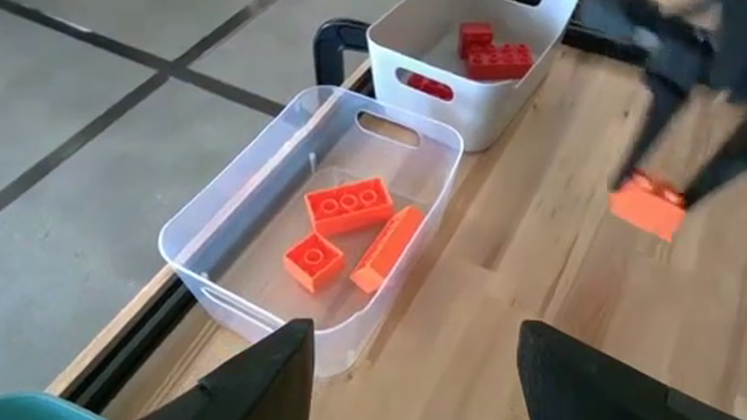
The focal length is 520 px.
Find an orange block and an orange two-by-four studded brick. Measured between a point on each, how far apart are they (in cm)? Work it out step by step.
Orange block: pixel (383, 253), depth ~ 38.1 cm
Orange two-by-four studded brick: pixel (313, 259), depth ~ 39.1 cm
Difference across the image ~ 5.3 cm
Depth difference = 39.1 - 38.1 = 1.0 cm
Distance = sqrt(difference across the image**2 + depth difference**2) = sqrt(5.3**2 + 1.0**2) = 5.4 cm
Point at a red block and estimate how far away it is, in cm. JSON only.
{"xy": [501, 63], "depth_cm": 53.3}
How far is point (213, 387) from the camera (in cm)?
7.3
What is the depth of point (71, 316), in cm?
131.3
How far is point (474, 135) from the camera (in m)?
0.47
